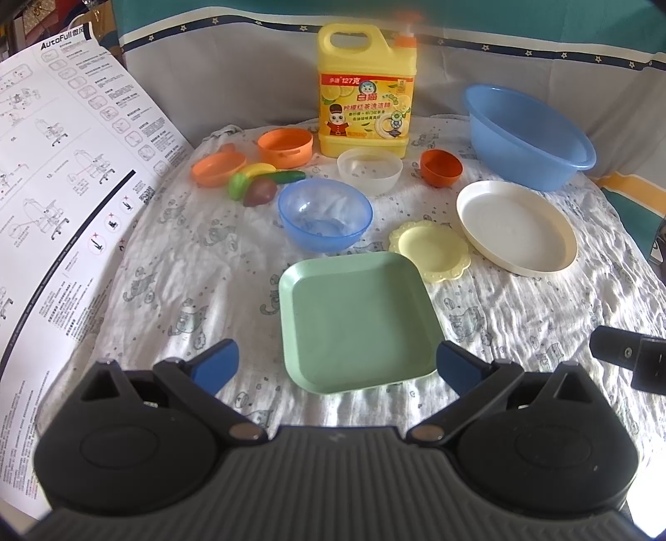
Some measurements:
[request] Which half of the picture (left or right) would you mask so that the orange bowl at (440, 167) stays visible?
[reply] Left.
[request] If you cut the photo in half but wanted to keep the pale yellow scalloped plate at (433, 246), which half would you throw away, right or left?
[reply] Left.
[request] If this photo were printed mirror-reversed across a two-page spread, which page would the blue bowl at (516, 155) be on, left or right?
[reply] Left.
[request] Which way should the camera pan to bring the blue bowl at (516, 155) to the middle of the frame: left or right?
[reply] Right.
